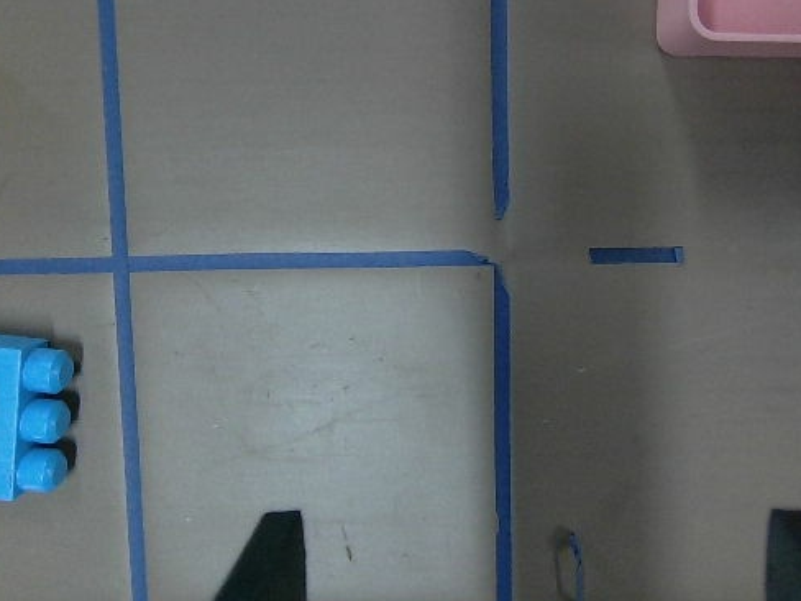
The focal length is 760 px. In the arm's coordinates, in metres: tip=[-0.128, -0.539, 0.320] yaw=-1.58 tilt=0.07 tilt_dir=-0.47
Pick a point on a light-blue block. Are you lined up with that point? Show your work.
Light-blue block: pixel (5, 373)
Spot straight below the gripper: (490, 311)
Gap right in the picture ≈ -0.292 m
Gap up in the picture ≈ -0.028 m
Picture right, in the arm's axes = (cos(yaw), sin(yaw)) = (cos(-1.58), sin(-1.58)) = (-0.009, -1.000)
Picture up, in the arm's axes = (-sin(yaw), cos(yaw)) = (1.000, -0.009)
Move = gap right × picture right + gap up × picture up = -0.292 × (-0.009, -1.000) + (-0.028) × (1.000, -0.009) = (-0.025, 0.292) m
Target = tip + move = (-0.128, -0.539) + (-0.025, 0.292) = (-0.153, -0.247) m
Distance to move = √((-0.025)² + 0.292²) = 0.293 m
Lined up (within 0.02 m)? 0.293 ≥ 0.02, so no
